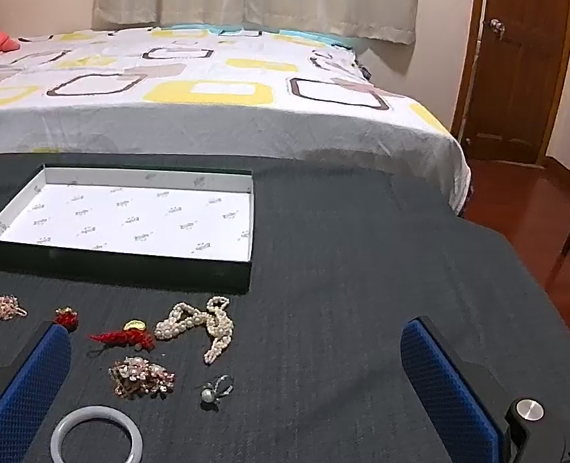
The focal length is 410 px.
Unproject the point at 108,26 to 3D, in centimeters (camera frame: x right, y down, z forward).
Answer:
(-90.4, -107.7, 179.8)

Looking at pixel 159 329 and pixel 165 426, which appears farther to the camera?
pixel 159 329

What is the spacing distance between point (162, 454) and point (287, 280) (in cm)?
23.0

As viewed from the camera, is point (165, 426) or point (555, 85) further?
point (555, 85)

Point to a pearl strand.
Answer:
(204, 321)

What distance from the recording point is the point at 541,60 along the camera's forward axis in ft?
6.557

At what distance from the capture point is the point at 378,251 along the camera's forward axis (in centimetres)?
49.7

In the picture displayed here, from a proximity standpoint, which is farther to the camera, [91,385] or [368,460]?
[91,385]

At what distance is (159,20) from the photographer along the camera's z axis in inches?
70.68

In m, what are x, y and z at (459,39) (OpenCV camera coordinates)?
(1.019, -1.056, 1.973)

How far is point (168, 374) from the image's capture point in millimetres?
305

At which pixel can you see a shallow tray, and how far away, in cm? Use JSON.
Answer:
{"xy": [111, 262], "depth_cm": 38.6}

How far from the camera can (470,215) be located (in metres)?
1.744

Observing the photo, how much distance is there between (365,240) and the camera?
0.516 meters

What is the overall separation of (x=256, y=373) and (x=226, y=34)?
5.892 ft

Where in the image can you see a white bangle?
(97, 444)

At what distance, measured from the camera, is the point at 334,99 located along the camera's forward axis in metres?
0.824

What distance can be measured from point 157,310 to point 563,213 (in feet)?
7.462

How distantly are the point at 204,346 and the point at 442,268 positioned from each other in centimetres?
30.2

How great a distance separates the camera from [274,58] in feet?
4.128
